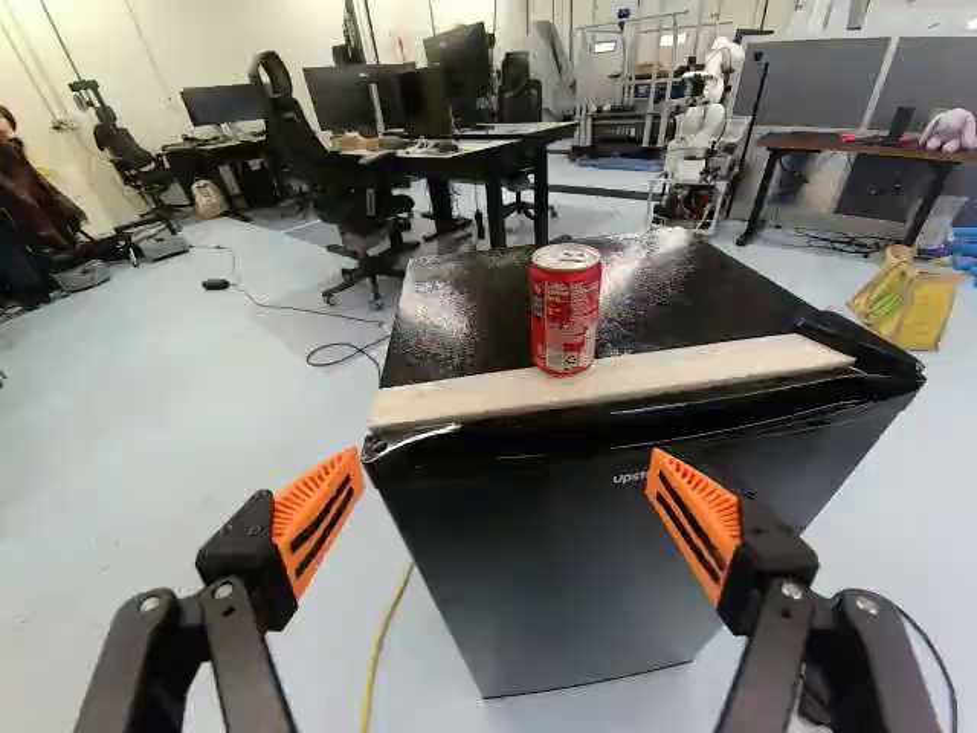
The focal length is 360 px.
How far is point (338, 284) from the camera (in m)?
2.520
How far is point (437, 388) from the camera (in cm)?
33.5
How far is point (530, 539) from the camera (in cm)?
36.3
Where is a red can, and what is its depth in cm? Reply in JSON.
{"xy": [565, 271], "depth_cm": 26.8}
